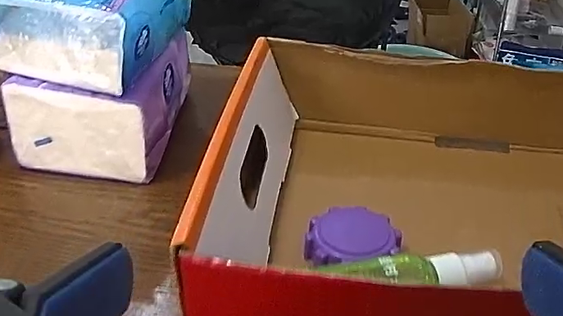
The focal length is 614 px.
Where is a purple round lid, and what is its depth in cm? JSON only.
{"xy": [349, 235], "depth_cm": 33.0}
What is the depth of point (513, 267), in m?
0.344
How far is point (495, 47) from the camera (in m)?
1.995
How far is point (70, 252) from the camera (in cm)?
32.1
